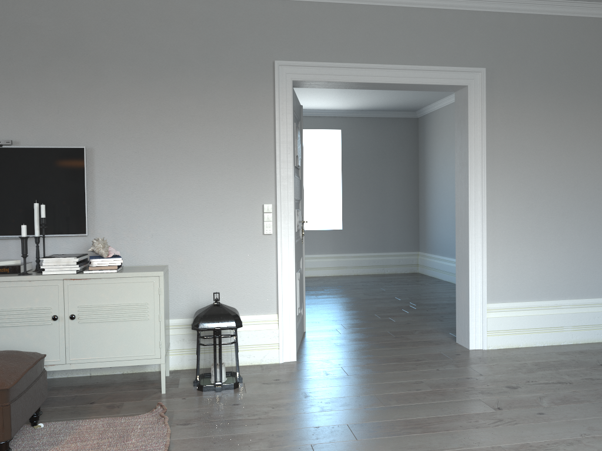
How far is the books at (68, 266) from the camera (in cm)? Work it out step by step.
Edges: (41, 266), (89, 262)
True size ≈ 30.0 cm
Size in pixels = √((89 - 41)² + (266 - 262)²) = 48 px
Focal length ≈ 520 px
Depth = focal length × true size / size in pixels = 520 × 30.0 / 48 = 325.0 cm
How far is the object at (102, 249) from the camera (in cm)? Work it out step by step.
Edges: (92, 242), (120, 255)
True size ≈ 19.5 cm
Size in pixels = √((120 - 92)² + (255 - 242)²) = 31 px
Depth = focal length × true size / size in pixels = 520 × 19.5 / 31 = 327.1 cm
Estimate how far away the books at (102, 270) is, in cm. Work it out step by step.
Edges: (84, 270), (122, 269)
True size ≈ 24.0 cm
Size in pixels = √((122 - 84)² + (270 - 269)²) = 38 px
Depth = focal length × true size / size in pixels = 520 × 24.0 / 38 = 328.4 cm
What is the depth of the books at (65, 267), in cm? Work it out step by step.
Edges: (44, 269), (88, 265)
True size ≈ 27.6 cm
Size in pixels = √((88 - 44)² + (269 - 265)²) = 44 px
Depth = focal length × true size / size in pixels = 520 × 27.6 / 44 = 326.2 cm
